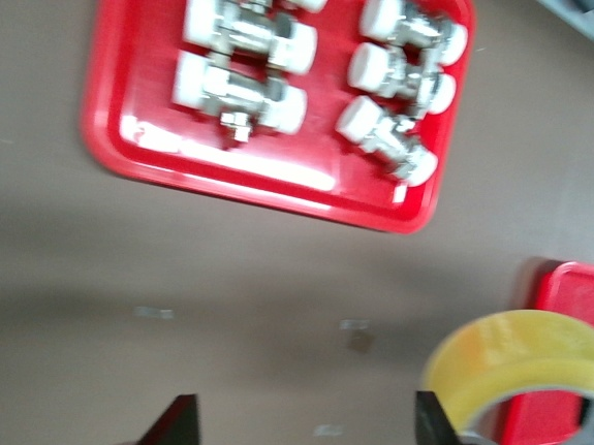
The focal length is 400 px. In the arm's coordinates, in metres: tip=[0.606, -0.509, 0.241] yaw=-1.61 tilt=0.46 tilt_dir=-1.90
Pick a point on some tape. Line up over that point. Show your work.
Tape: at (506, 355)
Where the gripper would land: (211, 268)
Error right in the image ~ 0.121 m
Error up in the image ~ -0.010 m
Image right, in the arm's axes = (cos(yaw), sin(yaw)) = (cos(-1.61), sin(-1.61)) = (-0.039, -0.999)
Image up, in the arm's axes = (-sin(yaw), cos(yaw)) = (0.999, -0.039)
Move = error right * image right + error up * image up = 0.121 * (-0.039, -0.999) + (-0.010) * (0.999, -0.039) = (-0.015, -0.120) m
New position = tip + move = (0.606, -0.509) + (-0.015, -0.120) = (0.591, -0.629) m
Distance to move = sqrt((-0.015)**2 + (-0.120)**2) = 0.121 m
Lined up before moving (within 0.02 m)? 0.121 >= 0.02, so no
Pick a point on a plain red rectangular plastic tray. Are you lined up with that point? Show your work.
Plain red rectangular plastic tray: at (308, 172)
Where the gripper would land: (211, 268)
Error right in the image ~ 0.103 m
Error up in the image ~ 0.087 m
Image right, in the arm's axes = (cos(yaw), sin(yaw)) = (cos(-1.61), sin(-1.61)) = (-0.039, -0.999)
Image up, in the arm's axes = (-sin(yaw), cos(yaw)) = (0.999, -0.039)
Move = error right * image right + error up * image up = 0.103 * (-0.039, -0.999) + 0.087 * (0.999, -0.039) = (0.083, -0.106) m
New position = tip + move = (0.606, -0.509) + (0.083, -0.106) = (0.689, -0.615) m
Distance to move = sqrt(0.083**2 + (-0.106)**2) = 0.135 m
Lined up (within 0.02 m)? 0.135 >= 0.02, so no
